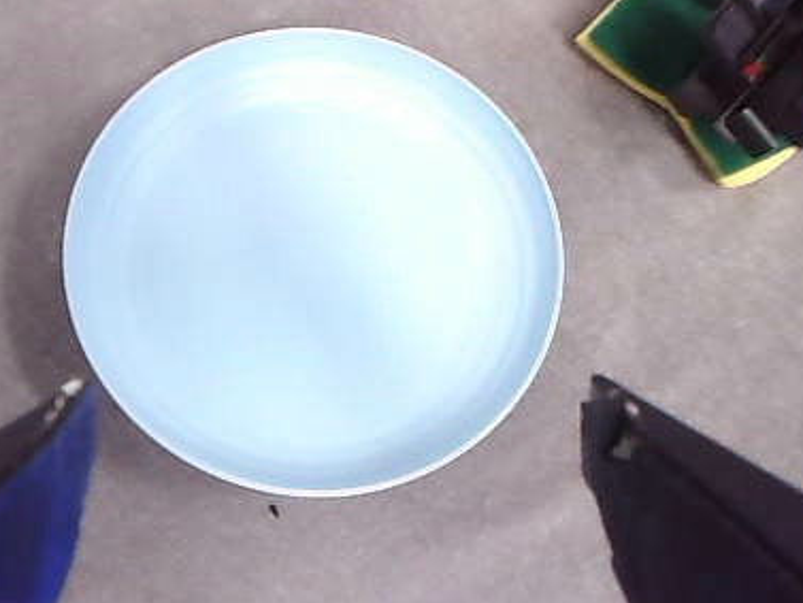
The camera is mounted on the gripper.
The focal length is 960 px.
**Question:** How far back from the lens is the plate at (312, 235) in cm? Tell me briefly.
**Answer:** 41.2 centimetres, roughly.

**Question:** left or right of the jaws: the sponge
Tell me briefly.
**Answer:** Easy: right.

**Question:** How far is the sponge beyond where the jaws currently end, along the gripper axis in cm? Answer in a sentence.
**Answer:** That'd be 32.8 centimetres.

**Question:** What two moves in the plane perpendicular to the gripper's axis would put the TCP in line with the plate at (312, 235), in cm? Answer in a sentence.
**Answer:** Shift 1.2 centimetres left and 8.0 centimetres down.

